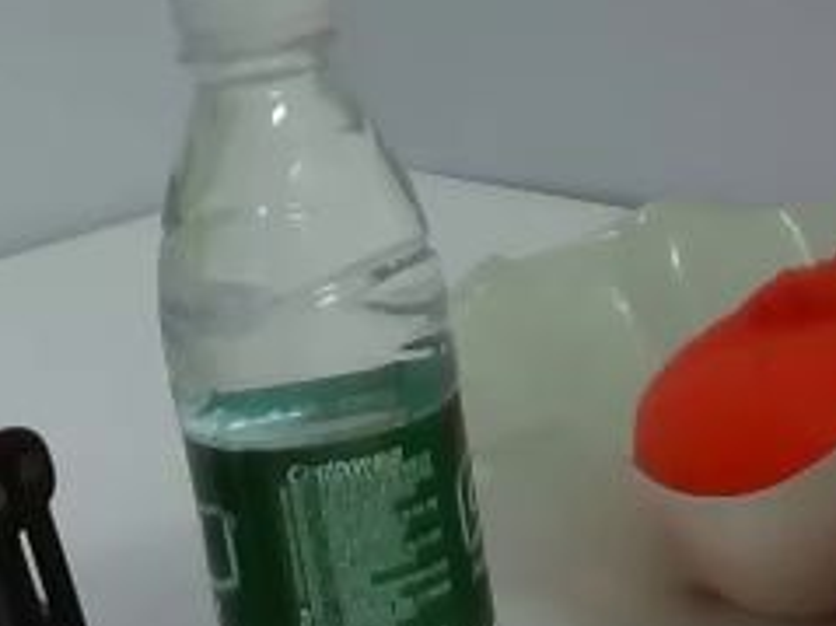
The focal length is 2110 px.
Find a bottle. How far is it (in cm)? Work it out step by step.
Location: (306, 292)
Endpoints: (176, 396), (453, 355)
Apparent span = sqrt((453 - 176)^2 + (396 - 355)^2) = 280 px
True span: about 5.7 cm
Depth = focal length * true span / apparent span = 2110 * 5.7 / 280 = 43.0 cm
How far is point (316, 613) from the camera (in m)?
0.426
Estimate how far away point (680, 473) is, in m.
0.483
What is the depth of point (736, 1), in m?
0.785
